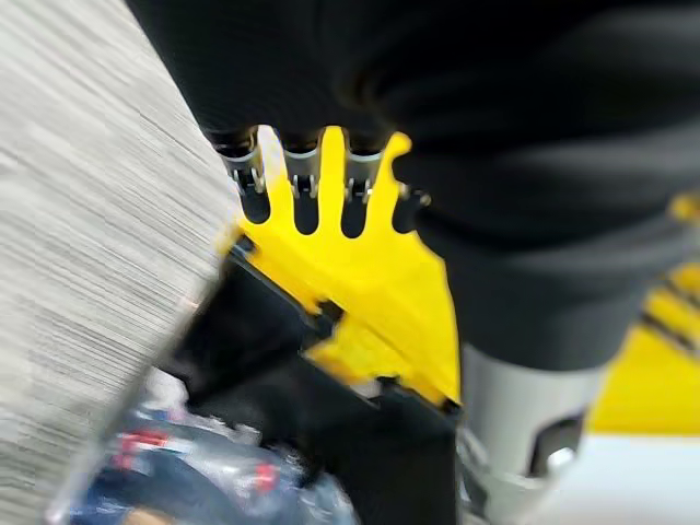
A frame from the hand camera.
deeper object, the surface at (564, 311) vs the surface at (463, 446):
surface at (463, 446)
the surface at (72, 322) / the surface at (463, 446) distance (cm):
52.4
distance the surface at (555, 381) to the surface at (564, 311) (cm):
2.1
the surface at (555, 381) or the surface at (72, 322) nearer camera:
surface at (555, 381)
farthest of the surface at (232, 147) and the surface at (515, 277):
surface at (232, 147)
range to the surface at (480, 468) (cm):
11.2
